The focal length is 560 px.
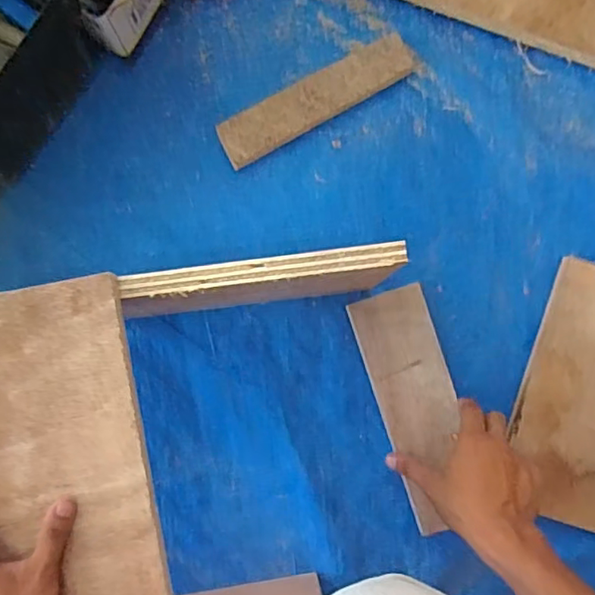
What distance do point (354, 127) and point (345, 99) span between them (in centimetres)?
3.1

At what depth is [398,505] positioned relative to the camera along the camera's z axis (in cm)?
61.4

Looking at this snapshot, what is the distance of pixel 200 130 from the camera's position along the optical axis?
64.1 centimetres

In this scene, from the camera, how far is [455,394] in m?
0.61

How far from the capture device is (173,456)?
600mm

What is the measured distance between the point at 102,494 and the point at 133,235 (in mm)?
314

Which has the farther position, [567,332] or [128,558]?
[567,332]

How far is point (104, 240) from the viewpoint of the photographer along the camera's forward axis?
24.82 inches

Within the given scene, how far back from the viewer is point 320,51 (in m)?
0.66

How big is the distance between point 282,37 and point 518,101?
0.26 meters

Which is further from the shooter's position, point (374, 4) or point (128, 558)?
point (374, 4)

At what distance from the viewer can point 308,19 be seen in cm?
65.8

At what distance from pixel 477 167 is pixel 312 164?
0.17m

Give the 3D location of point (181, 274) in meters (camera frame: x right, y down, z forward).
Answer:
(-0.097, -0.017, 0.458)

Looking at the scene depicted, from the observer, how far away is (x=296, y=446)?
603mm

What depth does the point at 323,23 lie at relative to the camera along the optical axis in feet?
2.16

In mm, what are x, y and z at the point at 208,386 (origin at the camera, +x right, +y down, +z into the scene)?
(-101, 100, 609)

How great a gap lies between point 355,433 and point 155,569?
0.28 m

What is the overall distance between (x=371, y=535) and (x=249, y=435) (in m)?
0.17

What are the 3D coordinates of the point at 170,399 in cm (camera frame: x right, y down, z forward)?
(-14.2, 11.5, 60.4)
